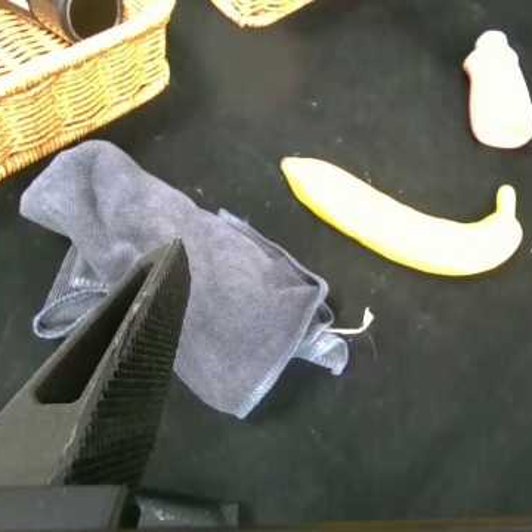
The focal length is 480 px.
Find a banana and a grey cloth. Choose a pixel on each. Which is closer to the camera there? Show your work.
Banana: pixel (439, 246), depth ≈ 31.7 cm
Grey cloth: pixel (257, 316), depth ≈ 24.0 cm
Comparison: 24.0 < 31.7
Answer: grey cloth
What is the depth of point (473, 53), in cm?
42.4
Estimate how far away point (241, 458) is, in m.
0.258
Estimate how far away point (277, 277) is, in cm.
26.3
